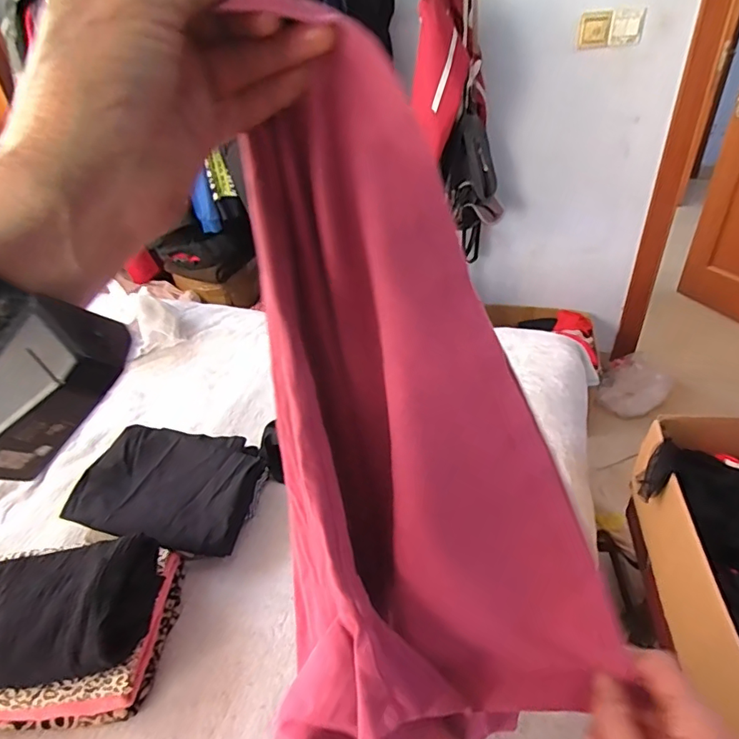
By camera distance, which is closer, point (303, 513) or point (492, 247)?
point (303, 513)

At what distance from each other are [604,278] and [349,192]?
66.46 inches

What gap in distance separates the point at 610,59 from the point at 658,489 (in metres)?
1.27

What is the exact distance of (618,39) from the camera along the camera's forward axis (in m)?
1.36

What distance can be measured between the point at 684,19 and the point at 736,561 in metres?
1.39

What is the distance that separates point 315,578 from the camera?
0.33 m

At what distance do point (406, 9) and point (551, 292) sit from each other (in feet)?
3.18

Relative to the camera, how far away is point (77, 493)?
736mm

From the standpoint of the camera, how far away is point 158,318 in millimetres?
1141

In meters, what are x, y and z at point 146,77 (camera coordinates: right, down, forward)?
(-0.075, -0.098, 0.174)

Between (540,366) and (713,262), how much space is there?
158.0cm

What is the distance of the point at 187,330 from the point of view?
120.1 centimetres

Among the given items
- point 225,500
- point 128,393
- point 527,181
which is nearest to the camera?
point 225,500

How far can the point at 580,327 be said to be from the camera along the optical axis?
5.545ft

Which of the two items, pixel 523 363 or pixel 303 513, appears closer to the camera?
pixel 303 513

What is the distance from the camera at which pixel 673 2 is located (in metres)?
1.29

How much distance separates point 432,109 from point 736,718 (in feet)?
3.97

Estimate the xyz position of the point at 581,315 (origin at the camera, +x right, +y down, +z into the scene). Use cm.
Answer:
(74.9, -18.7, 174.1)

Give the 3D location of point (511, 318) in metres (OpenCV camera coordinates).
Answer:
(0.537, -0.188, 1.868)

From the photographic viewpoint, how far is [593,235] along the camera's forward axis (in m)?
1.66

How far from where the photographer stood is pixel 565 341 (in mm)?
1090

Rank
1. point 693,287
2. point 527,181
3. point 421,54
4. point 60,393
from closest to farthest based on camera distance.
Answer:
point 60,393, point 421,54, point 527,181, point 693,287

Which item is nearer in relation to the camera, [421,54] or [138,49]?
[138,49]
